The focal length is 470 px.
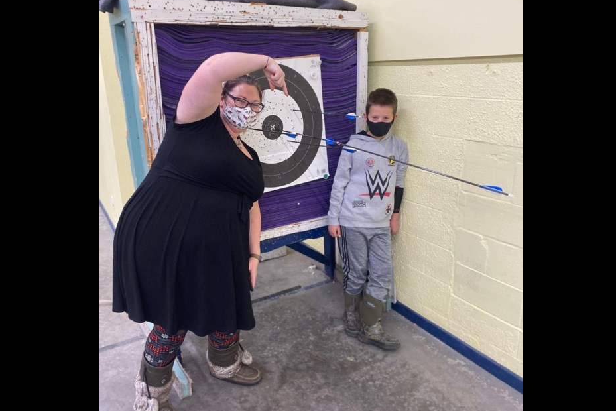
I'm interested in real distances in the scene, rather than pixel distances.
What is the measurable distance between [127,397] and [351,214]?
46.4 inches

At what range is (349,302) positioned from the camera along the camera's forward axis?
2283 mm

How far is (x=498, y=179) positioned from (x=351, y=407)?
1.03 metres

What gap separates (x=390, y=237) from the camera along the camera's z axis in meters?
2.17

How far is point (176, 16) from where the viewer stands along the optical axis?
1.60 metres

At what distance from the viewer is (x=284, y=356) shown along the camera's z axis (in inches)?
82.5

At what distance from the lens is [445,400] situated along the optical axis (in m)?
1.81

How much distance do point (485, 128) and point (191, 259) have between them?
1182 millimetres

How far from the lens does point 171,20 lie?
5.23ft

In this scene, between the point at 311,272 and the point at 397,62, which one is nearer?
the point at 397,62

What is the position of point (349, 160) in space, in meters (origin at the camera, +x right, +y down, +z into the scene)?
(0.18, -0.20, 2.04)

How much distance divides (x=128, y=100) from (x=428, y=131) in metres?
1.23

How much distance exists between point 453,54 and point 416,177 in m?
0.56

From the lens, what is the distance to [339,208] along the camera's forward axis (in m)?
2.10

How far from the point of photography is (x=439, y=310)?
2177 mm

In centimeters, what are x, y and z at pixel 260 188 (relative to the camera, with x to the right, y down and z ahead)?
(-16, -6, 160)

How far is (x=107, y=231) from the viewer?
374 cm

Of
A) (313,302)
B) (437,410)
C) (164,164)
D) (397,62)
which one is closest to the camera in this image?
(164,164)

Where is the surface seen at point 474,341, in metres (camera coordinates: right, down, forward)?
(0.72, 0.59, 2.02)

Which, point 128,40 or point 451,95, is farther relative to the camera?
point 451,95

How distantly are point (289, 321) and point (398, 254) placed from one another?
25.6 inches

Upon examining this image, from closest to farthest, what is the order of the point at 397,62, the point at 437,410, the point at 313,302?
1. the point at 437,410
2. the point at 397,62
3. the point at 313,302

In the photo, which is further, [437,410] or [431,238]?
[431,238]
